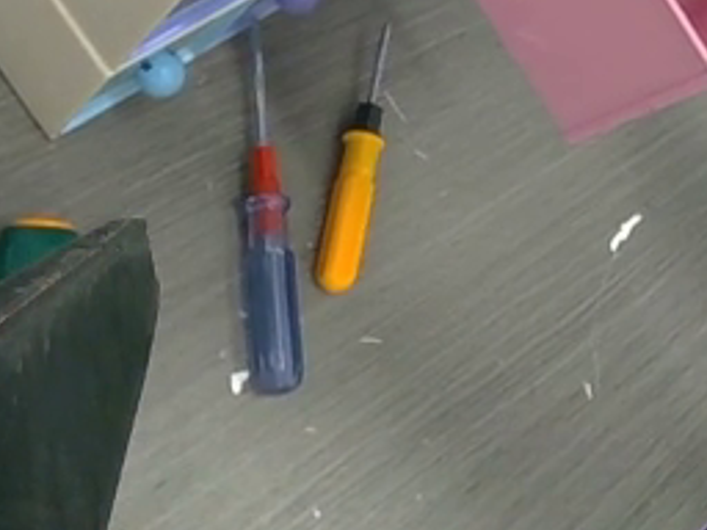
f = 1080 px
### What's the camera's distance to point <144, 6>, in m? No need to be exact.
0.33

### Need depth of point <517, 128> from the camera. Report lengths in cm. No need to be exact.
56

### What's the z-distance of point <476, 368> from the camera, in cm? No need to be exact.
52

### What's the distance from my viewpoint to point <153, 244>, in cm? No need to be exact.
45

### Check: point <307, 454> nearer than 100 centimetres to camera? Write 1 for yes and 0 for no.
1

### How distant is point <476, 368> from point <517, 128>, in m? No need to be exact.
0.13

